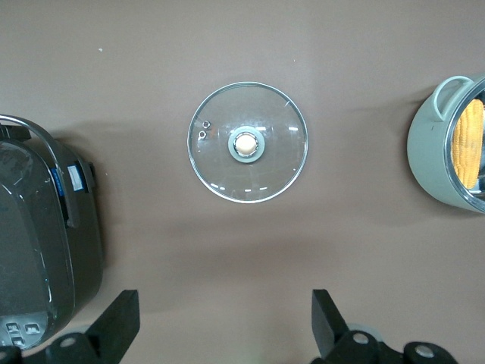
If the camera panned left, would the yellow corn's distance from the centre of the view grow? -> yes
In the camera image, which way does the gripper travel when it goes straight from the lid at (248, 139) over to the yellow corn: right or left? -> right
